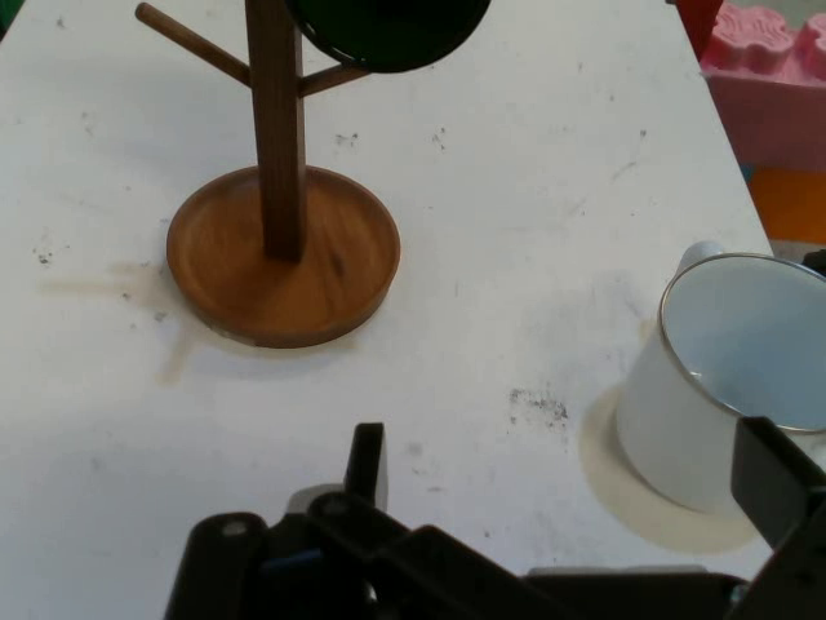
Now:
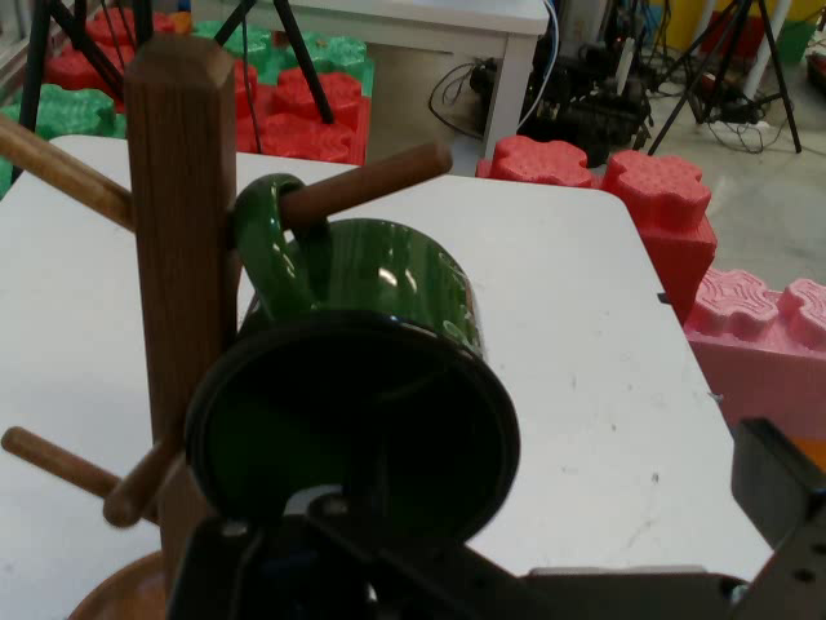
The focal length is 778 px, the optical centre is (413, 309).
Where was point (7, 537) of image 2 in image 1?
[123, 172]
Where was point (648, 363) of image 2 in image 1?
[648, 51]
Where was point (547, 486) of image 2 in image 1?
[551, 141]
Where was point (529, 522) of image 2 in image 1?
[534, 164]
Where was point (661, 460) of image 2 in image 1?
[650, 122]
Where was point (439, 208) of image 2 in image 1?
out of view
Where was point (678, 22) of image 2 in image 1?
out of view
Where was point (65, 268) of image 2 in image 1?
out of view
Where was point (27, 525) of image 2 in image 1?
[137, 164]
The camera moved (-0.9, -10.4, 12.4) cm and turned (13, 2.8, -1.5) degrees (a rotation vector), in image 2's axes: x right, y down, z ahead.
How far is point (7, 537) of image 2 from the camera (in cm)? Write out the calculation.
Same point in image 1: (123, 172)
Lens distortion: small
Corrected for the turn = (123, 172) rotated by (-13, -2.8, 1.5) degrees = (85, 341)
Parallax in y = 341 - 537 = -196 px
Pixels from centre = 341 - 309 = 32 px
Depth = (focal length × move down - pixels from centre × move ahead) / parallax = (778 × (-10.4) - 32 × 12.4) / (-196) = (-8091.2 - 396.8) / (-196) = -8488 / (-196) = 43.3 cm
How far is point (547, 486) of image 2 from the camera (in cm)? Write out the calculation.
Same point in image 1: (551, 141)
Lens distortion: small
Corrected for the turn = (551, 141) rotated by (-13, -2.8, 1.5) degrees = (511, 324)
Parallax in y = 324 - 486 = -162 px
Pixels from centre = 324 - 309 = 15 px
Depth = (focal length × move down - pixels from centre × move ahead) / parallax = (778 × (-10.4) - 15 × 12.4) / (-162) = (-8091.2 - 186) / (-162) = -8277.2 / (-162) = 51.1 cm
